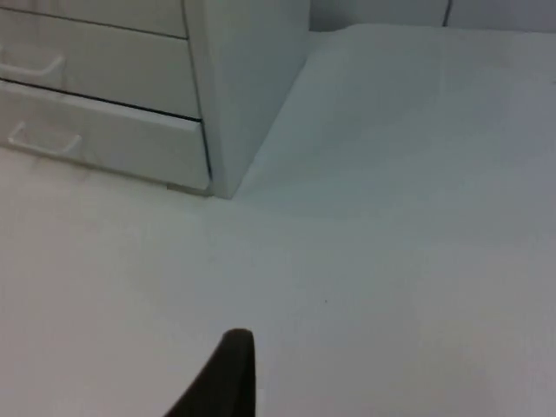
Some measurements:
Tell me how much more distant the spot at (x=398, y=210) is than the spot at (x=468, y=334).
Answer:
8.7 centimeters
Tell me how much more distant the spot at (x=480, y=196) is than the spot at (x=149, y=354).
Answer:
9.6 centimeters
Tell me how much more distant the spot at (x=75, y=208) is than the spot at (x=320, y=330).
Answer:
9.7 centimeters
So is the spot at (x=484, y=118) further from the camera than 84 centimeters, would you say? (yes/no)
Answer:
no
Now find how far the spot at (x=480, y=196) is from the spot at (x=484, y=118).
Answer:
12.2 centimeters
